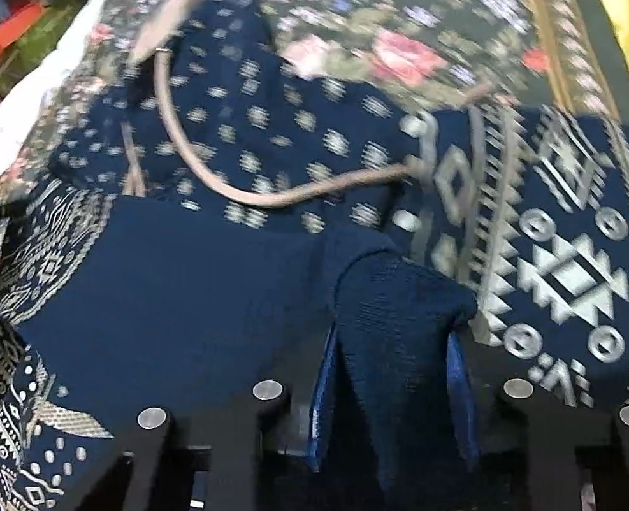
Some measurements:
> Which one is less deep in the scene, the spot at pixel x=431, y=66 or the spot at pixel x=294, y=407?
the spot at pixel x=294, y=407
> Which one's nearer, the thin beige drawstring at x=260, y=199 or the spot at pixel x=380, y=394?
the spot at pixel x=380, y=394
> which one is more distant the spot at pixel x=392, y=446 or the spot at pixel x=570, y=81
the spot at pixel x=570, y=81
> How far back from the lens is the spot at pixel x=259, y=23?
24.2 cm
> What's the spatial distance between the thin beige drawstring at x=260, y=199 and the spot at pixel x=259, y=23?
14.0 cm
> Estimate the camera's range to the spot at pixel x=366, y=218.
16.2 cm
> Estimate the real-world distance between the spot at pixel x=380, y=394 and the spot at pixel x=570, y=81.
21.4 cm
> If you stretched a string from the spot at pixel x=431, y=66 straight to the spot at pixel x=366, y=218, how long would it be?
11.9 cm
